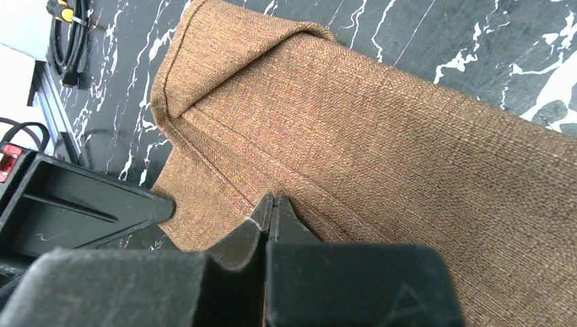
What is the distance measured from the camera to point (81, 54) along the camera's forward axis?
0.380 metres

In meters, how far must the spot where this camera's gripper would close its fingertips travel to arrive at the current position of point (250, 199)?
0.015

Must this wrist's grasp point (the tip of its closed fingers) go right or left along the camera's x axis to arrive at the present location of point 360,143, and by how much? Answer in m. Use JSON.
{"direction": "right", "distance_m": 0.037}

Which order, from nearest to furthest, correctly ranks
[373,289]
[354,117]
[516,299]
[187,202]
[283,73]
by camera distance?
[373,289]
[516,299]
[354,117]
[283,73]
[187,202]

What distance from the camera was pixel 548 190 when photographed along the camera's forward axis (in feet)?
0.275

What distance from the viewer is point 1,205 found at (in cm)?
15.5

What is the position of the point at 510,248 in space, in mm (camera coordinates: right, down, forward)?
(69, 26, 91)

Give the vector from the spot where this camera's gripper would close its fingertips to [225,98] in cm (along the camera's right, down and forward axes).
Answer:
(-2.8, -5.6, 1.6)

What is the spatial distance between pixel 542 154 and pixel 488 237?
29mm

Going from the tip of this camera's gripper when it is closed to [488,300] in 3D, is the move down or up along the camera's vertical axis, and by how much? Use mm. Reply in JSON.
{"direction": "down", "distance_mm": 26}

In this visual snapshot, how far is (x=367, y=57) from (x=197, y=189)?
0.412 feet

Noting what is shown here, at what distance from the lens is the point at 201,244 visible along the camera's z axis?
181 mm

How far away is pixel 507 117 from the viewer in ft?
0.297

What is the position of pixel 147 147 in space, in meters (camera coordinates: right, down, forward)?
(-0.124, -0.017, 0.257)

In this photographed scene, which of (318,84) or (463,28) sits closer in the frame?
(463,28)

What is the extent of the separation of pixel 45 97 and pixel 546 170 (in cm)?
64.7

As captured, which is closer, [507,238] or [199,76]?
[507,238]

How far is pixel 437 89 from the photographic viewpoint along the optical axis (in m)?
0.102

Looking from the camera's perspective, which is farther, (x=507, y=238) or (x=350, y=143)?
(x=350, y=143)

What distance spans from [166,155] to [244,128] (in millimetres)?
109

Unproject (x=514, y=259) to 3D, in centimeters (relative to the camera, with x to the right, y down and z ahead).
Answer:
(7.0, 2.9, 9.0)

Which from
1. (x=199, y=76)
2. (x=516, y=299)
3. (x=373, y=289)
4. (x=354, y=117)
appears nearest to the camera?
(x=373, y=289)

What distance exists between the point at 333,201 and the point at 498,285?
6.3 cm

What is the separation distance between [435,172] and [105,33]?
37.3 cm

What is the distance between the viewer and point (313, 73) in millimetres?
131

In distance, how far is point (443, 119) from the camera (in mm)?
99

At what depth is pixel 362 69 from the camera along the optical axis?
0.383 feet
